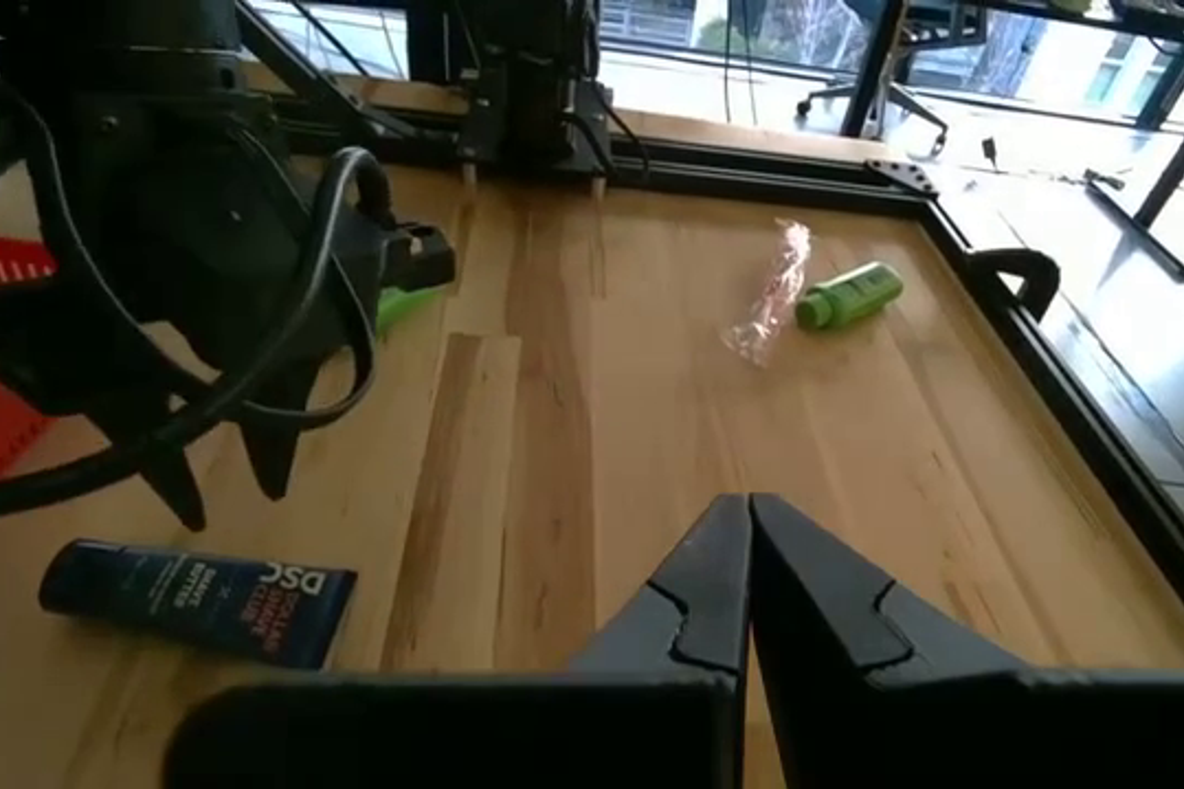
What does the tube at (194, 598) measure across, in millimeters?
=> Roughly 34 mm
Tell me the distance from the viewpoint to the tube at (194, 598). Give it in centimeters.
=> Roughly 27.3 cm
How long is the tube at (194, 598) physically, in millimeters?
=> Roughly 109 mm
